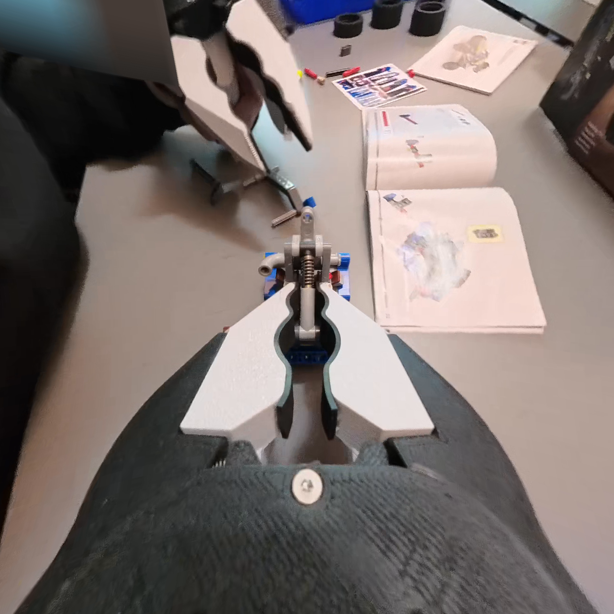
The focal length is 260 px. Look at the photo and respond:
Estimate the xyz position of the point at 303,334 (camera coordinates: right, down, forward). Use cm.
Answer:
(-0.2, 1.4, 13.0)

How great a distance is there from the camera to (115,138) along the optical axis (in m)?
0.265

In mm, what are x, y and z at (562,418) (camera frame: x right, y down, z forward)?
(139, 61, 140)

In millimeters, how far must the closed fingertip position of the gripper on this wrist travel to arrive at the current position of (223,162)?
196

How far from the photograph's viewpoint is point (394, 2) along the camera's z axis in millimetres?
374

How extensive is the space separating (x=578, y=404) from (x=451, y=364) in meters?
0.066

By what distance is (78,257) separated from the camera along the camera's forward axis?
21.8 cm

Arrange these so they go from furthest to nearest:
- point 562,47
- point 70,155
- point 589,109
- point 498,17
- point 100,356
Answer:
point 498,17 → point 562,47 → point 70,155 → point 589,109 → point 100,356

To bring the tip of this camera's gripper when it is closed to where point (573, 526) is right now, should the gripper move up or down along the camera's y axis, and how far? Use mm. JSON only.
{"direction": "down", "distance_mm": 117}

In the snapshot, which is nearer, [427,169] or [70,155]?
[427,169]

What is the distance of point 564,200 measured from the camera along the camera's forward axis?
209 mm

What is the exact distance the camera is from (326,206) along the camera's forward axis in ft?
0.746

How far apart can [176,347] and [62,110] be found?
0.887 feet

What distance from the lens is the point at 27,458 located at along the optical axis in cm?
15.3

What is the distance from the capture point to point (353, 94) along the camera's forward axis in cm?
30.6

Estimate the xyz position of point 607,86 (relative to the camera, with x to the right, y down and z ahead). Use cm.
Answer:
(23.2, -17.0, 19.9)

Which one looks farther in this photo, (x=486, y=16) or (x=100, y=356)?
(x=486, y=16)

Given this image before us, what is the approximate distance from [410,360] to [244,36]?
215 mm

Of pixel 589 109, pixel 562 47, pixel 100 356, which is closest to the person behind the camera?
pixel 100 356

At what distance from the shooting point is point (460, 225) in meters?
0.191

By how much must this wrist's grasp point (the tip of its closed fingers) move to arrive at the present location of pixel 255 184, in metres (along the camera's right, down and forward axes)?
(-0.050, -0.103, 0.095)

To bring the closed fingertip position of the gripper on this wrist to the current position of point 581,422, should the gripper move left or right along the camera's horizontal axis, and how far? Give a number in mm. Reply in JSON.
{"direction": "right", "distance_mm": 148}

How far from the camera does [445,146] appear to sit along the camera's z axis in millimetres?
221

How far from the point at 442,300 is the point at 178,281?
19.6cm

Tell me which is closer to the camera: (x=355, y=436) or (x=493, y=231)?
(x=355, y=436)

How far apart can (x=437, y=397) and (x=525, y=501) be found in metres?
0.025

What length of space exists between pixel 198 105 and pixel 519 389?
0.840ft
